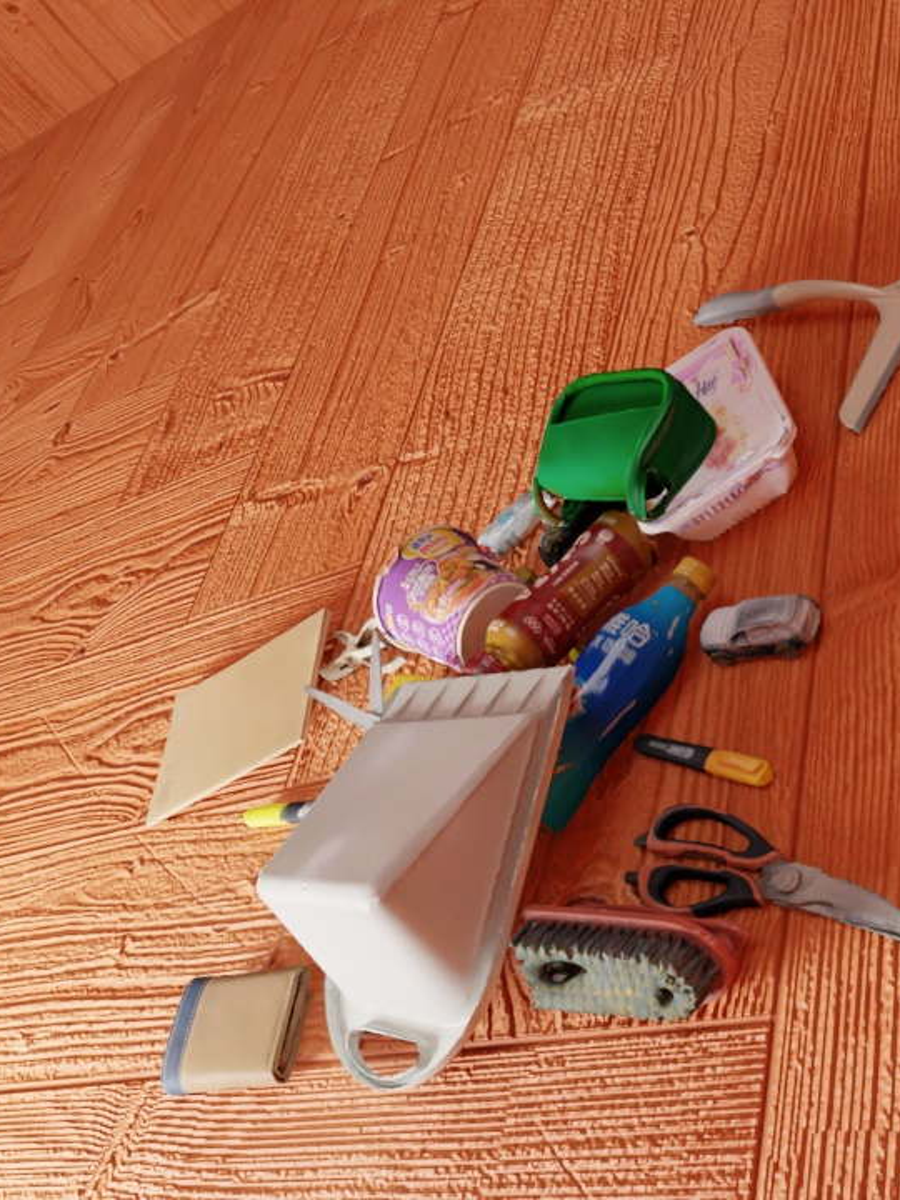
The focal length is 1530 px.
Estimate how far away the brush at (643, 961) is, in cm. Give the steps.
Opposite edges: (510, 947), (739, 970)
Physical size across the line of sight: about 13.9 cm
Size in pixels = sqrt((739 - 510)^2 + (970 - 947)^2) = 230 px
Distance = focal length * physical size / size in pixels = 1530 * 13.9 / 230 = 92.5 cm
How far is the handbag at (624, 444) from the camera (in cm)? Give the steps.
Opposite edges: (539, 448), (712, 446)
Physical size across the line of sight: about 13.0 cm
Size in pixels = sqrt((712 - 539)^2 + (448 - 446)^2) = 173 px
Distance = focal length * physical size / size in pixels = 1530 * 13.0 / 173 = 115.0 cm
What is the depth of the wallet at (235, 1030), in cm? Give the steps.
Opposite edges: (170, 1033), (302, 1032)
Physical size across the line of sight: about 9.6 cm
Size in pixels = sqrt((302 - 170)^2 + (1033 - 1032)^2) = 132 px
Distance = focal length * physical size / size in pixels = 1530 * 9.6 / 132 = 111.3 cm
